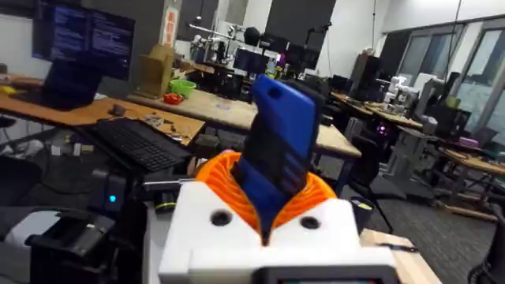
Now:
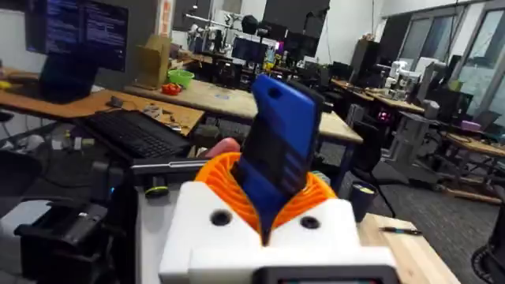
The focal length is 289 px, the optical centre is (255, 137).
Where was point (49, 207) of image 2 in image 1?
[58, 218]
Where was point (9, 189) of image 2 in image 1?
[8, 194]
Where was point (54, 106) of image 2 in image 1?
[57, 112]
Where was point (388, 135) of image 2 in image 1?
[386, 149]
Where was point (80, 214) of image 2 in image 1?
[87, 226]
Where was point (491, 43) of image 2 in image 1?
[489, 61]
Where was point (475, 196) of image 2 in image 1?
[472, 212]
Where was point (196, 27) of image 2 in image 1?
[199, 37]
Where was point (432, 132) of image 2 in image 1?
[429, 147]
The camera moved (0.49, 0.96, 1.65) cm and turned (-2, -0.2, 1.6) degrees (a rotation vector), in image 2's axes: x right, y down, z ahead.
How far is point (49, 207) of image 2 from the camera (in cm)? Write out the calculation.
Match in image 1: (58, 218)
Lens distortion: small
Without the rotation = (58, 218) rotated by (2, 0.2, -1.6) degrees = (63, 212)
Disparity in x = 63 - 49 = 14 px
Pixels from centre = 63 - 255 = -192 px
Depth = (focal length · move right - pixels from centre · move ahead) / disparity = (289 · 0.49 - (-192) · 1.65) / 14 = (141.61 - (-316.8)) / 14 = 458.41 / 14 = 32.7 cm
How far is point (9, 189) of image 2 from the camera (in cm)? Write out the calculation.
Match in image 1: (8, 194)
Lens distortion: small
Without the rotation = (8, 194) rotated by (2, 0.2, -1.6) degrees = (13, 190)
Disparity in x = 13 - 9 = 4 px, too small to triangulate
Depth by eye ≈ 124.4 cm
